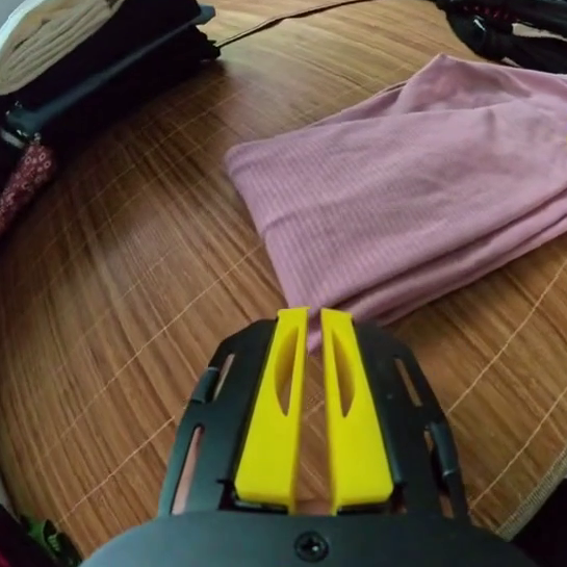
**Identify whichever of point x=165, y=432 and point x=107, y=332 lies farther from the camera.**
Point x=107, y=332

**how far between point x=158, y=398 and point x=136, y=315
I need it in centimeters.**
10.4 cm

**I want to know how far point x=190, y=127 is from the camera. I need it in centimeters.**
45.2 cm

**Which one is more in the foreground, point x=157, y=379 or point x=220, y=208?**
Point x=157, y=379

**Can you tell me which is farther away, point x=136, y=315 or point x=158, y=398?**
Point x=136, y=315

